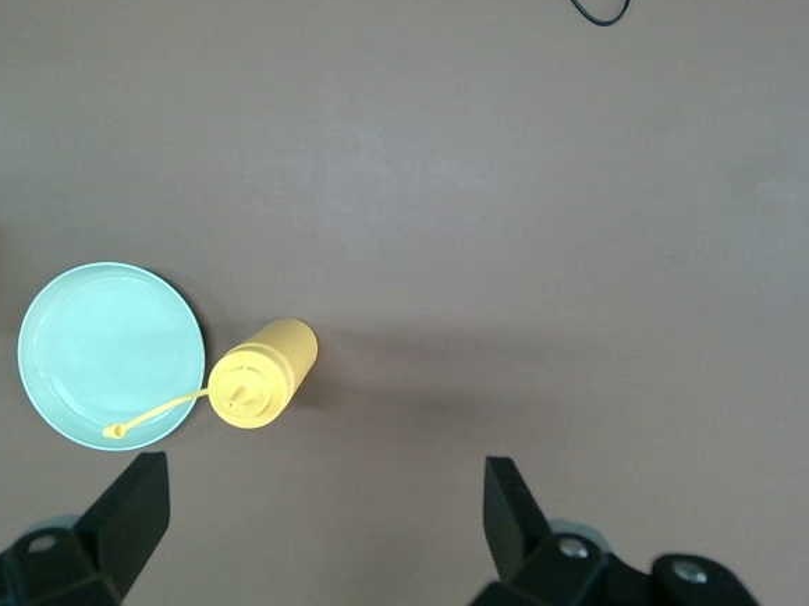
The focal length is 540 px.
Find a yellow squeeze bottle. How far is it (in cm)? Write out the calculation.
Pixel: (254, 382)
Opposite edges: (238, 346), (290, 398)
Apparent span = sqrt((290 - 238)^2 + (398 - 346)^2) = 74 px
Actual span ≈ 5.6 cm
Depth = focal length * actual span / apparent span = 540 * 5.6 / 74 = 40.9 cm
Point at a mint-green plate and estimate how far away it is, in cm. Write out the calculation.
Pixel: (110, 348)
Opposite edges: (111, 262), (111, 449)
Apparent span = 449 - 262 = 187 px
Actual span ≈ 19.7 cm
Depth = focal length * actual span / apparent span = 540 * 19.7 / 187 = 56.9 cm
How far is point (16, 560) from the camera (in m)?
0.10
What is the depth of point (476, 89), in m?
0.55
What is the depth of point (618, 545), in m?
0.57
